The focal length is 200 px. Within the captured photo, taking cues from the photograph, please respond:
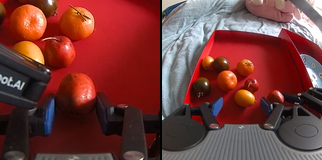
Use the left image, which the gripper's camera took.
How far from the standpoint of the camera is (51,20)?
0.834ft

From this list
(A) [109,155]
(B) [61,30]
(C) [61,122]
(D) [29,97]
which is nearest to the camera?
(A) [109,155]

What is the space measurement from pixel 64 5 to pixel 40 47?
9.2 cm

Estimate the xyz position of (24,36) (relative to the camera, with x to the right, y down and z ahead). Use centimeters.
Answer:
(-5.9, -4.5, 20.9)

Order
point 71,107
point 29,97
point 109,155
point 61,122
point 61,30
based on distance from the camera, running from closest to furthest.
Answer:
point 109,155
point 29,97
point 71,107
point 61,122
point 61,30

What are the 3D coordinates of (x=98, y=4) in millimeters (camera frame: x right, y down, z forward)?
(29, -112, 287)

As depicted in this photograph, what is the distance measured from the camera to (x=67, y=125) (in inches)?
6.93

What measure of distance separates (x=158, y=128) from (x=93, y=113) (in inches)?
3.69

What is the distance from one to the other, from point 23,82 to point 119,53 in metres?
0.167

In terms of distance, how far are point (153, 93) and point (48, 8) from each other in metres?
0.157

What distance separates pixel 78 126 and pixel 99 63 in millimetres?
78

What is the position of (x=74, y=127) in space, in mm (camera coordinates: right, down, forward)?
(-5, 42, 175)

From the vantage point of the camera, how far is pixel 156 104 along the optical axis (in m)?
0.196

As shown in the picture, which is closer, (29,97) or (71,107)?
(29,97)

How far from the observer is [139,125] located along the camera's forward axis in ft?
0.272

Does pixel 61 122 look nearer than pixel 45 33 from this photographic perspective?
Yes

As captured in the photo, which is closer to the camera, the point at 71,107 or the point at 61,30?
the point at 71,107

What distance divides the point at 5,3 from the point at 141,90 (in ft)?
0.692

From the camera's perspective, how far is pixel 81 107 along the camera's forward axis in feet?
0.451

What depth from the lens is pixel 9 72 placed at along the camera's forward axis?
0.249ft

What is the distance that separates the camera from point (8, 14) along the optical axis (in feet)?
0.819

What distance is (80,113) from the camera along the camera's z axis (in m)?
0.141

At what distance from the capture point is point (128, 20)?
27.0cm
